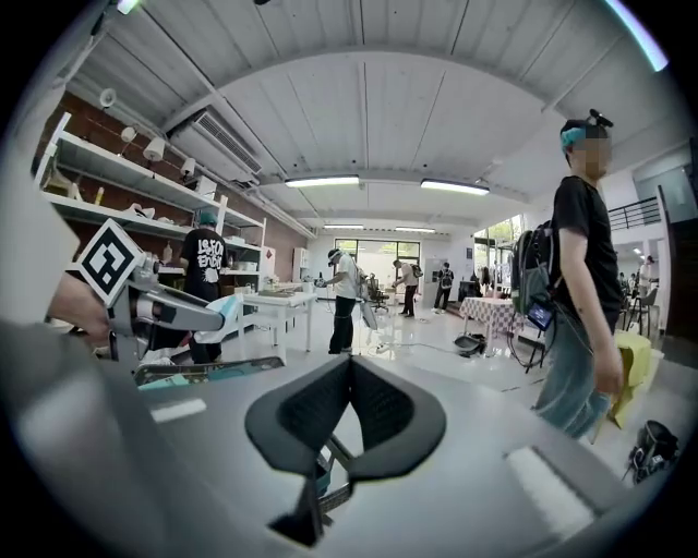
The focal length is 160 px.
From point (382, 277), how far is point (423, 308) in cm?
180.3

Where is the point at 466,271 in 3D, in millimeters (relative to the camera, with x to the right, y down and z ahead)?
(3755, -94, 4844)

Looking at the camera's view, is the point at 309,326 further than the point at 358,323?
No

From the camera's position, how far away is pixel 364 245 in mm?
5104

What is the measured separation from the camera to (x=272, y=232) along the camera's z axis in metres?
3.945

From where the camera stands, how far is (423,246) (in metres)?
4.958

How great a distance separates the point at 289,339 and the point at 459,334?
2.973m

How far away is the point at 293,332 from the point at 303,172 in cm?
286.3

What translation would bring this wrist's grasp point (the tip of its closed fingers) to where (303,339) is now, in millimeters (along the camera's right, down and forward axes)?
(-773, 970, 2329)

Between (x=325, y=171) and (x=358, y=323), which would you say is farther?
(x=358, y=323)

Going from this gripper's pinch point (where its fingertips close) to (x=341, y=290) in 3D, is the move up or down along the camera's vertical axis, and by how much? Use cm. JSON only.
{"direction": "down", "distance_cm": 13.6}

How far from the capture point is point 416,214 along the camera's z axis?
162.92 inches

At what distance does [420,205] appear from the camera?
3637mm

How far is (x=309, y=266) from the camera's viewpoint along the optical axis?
5.328 m

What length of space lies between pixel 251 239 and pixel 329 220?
2.270 meters

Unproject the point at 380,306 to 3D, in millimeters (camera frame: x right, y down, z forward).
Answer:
(830, 991, 4981)

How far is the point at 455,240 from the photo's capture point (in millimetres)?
4872

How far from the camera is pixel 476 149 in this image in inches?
63.91

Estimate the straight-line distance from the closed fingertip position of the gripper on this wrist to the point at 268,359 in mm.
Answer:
724

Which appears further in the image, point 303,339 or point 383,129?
point 303,339

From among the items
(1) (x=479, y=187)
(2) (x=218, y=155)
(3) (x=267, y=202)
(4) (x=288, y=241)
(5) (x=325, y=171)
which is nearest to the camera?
(2) (x=218, y=155)

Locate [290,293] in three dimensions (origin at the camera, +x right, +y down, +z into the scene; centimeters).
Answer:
(-69.5, 21.1, 175.3)

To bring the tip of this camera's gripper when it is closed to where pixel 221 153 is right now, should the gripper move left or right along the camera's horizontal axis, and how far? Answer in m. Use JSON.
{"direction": "left", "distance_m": 1.747}

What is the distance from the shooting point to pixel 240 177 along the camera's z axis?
7.052 feet

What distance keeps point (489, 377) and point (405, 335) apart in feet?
5.248

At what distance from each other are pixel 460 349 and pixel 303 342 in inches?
90.09

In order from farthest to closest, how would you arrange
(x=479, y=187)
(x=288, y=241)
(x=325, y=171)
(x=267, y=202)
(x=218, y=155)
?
1. (x=288, y=241)
2. (x=267, y=202)
3. (x=325, y=171)
4. (x=479, y=187)
5. (x=218, y=155)
